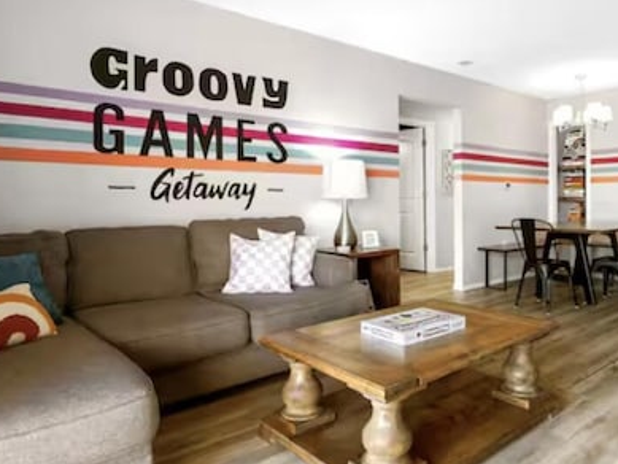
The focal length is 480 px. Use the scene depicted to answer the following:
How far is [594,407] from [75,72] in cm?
335

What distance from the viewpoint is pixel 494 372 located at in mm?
2619

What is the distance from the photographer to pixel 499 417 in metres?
2.04

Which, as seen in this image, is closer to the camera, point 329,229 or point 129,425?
point 129,425

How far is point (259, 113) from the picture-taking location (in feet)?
12.1

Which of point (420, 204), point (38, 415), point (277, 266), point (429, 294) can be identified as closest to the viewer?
point (38, 415)

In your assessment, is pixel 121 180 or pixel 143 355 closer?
pixel 143 355

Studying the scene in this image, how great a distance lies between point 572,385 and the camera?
244cm

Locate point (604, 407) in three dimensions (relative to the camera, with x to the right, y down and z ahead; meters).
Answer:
(1.40, 0.84, 2.16)

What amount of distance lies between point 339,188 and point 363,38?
1288 mm

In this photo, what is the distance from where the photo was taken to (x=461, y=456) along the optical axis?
69.2 inches

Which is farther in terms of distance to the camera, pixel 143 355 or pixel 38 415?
pixel 143 355

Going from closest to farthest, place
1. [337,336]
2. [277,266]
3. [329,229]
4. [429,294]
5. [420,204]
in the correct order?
[337,336] < [277,266] < [329,229] < [429,294] < [420,204]

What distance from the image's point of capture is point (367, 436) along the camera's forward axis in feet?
5.48

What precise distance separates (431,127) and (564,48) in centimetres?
245

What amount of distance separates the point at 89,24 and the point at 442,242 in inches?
184

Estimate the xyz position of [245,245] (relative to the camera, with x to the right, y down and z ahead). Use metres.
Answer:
(-0.38, 0.08, 3.15)

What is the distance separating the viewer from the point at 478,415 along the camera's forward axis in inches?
81.8

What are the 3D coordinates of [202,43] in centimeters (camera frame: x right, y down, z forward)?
(-71, -130, 341)

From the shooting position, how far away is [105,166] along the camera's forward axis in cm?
316

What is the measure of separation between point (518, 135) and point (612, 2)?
2.77m

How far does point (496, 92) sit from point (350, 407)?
14.4ft

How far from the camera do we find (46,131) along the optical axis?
2.98 meters
